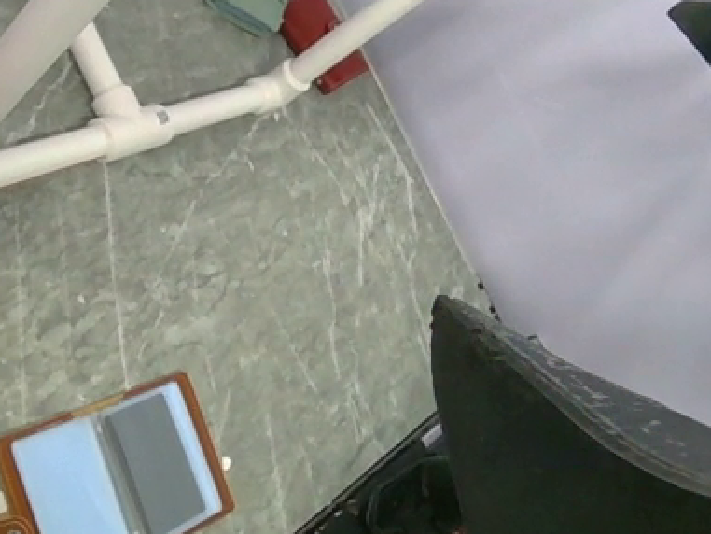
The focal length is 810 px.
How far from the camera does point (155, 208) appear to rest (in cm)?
61.8

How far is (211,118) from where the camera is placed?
2.189 ft

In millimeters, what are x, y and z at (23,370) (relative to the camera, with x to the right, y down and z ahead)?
(-212, 67, 494)

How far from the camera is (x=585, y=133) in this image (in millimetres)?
878

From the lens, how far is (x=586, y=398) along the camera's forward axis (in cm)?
10.1

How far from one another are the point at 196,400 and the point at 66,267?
0.135m

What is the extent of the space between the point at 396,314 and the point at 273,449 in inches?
8.73

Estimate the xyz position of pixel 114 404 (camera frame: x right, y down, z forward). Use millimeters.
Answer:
(-162, 92, 530)

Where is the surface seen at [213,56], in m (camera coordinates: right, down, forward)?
(-0.131, -0.195, 0.728)

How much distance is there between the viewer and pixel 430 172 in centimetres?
94.2

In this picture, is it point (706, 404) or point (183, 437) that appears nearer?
point (183, 437)

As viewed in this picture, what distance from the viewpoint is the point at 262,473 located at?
0.616 metres

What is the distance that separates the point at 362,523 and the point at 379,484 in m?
0.042

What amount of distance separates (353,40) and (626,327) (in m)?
0.453

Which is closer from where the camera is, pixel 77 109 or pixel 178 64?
pixel 77 109

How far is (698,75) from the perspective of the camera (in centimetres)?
80.7

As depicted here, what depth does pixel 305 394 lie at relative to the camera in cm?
67.5

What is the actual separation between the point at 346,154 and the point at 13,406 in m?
0.450

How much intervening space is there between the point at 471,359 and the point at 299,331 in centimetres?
57.1

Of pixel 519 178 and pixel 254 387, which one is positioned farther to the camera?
pixel 519 178

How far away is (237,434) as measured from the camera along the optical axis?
60.8 centimetres

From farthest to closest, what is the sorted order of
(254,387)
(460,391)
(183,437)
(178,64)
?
(178,64)
(254,387)
(183,437)
(460,391)

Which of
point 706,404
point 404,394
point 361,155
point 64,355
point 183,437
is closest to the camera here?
point 64,355
